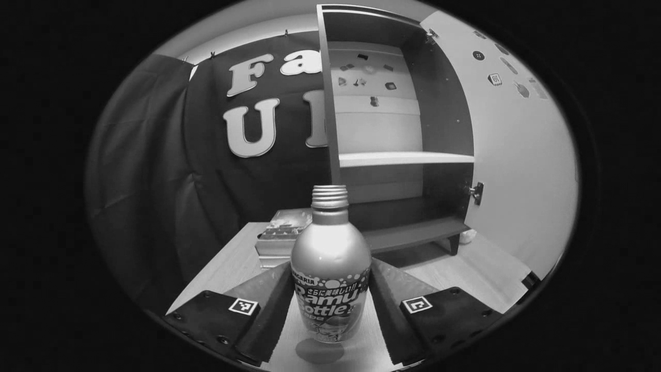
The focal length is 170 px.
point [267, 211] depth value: 84.0 centimeters
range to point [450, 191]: 40.8 centimeters
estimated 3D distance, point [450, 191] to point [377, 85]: 52.0 centimeters
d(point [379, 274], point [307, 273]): 5.5 centimeters
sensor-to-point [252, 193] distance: 81.6 centimeters
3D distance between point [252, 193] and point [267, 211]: 13.5 centimeters
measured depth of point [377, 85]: 51.7 centimeters
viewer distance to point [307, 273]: 9.6 centimeters
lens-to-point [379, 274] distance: 10.6 centimeters
